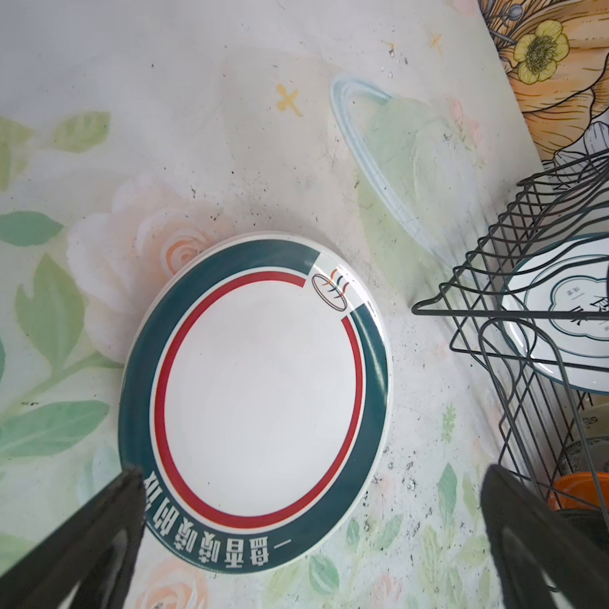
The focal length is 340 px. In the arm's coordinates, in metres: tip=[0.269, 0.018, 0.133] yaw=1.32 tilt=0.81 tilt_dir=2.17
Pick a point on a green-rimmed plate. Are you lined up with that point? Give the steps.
Green-rimmed plate: at (255, 417)
Going straight down, the gripper lands at: (190, 411)
Offset right in the image ≈ 0.043 m
Offset up in the image ≈ -0.010 m
Image right, in the arm's axes = (cos(yaw), sin(yaw)) = (cos(1.32), sin(1.32)) = (0.248, 0.969)
Image up, in the arm's axes = (-sin(yaw), cos(yaw)) = (-0.969, 0.248)
Move = offset right * image right + offset up * image up = 0.043 * (0.248, 0.969) + (-0.010) * (-0.969, 0.248) = (0.020, 0.039) m
New position = tip + move = (0.269, 0.018) + (0.020, 0.039) = (0.289, 0.057) m
Length of the move = sqrt(0.020^2 + 0.039^2) = 0.044 m
Lined up (within 0.02 m)? 0.044 >= 0.02, so no
